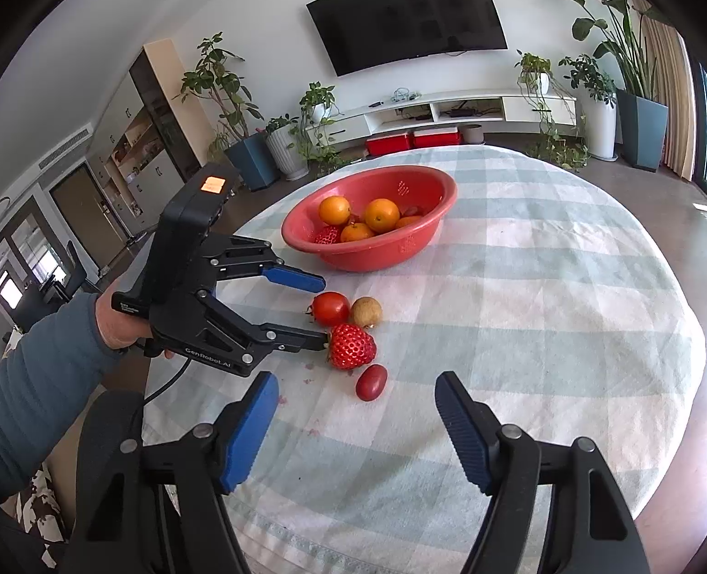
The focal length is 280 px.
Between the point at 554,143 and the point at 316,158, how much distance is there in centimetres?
179.3

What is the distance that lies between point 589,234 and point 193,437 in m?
0.362

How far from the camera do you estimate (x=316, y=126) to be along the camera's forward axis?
1935mm

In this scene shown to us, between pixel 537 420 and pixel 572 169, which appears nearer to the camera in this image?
pixel 537 420

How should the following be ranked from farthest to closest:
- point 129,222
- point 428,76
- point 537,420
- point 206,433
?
point 129,222 > point 428,76 > point 537,420 > point 206,433

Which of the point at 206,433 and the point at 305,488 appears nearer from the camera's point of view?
the point at 206,433

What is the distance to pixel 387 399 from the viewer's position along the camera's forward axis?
0.183 metres

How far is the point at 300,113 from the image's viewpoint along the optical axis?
214.3 centimetres

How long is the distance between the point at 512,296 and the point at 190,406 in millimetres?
316

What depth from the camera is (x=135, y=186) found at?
3.272m

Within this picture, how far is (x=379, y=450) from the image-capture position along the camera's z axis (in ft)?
0.508

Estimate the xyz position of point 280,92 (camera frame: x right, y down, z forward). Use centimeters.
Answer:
(-65.0, -176.3, 202.6)

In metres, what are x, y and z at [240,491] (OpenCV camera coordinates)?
(-0.082, 0.145, 0.149)

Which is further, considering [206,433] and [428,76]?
[428,76]

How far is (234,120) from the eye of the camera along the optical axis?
2.062 metres

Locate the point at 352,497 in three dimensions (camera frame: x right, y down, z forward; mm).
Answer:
(-1, 126, 133)

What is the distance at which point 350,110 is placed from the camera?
198.1 centimetres

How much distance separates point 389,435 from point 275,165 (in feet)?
9.070

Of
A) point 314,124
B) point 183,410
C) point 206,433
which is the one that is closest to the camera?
point 206,433

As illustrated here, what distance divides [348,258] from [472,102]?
2.111 m

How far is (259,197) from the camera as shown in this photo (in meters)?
2.394

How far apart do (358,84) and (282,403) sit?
94.42 inches

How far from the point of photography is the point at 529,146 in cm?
148.3
